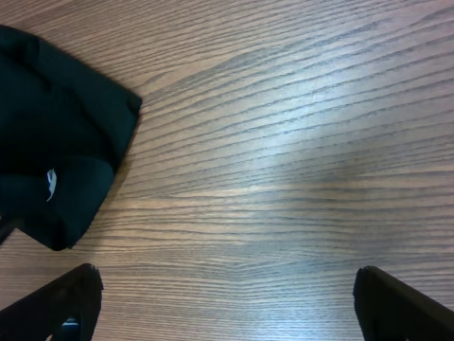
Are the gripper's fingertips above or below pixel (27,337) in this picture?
above
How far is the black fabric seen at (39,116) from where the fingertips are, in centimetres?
31.3
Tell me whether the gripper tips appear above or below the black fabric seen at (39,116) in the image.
below
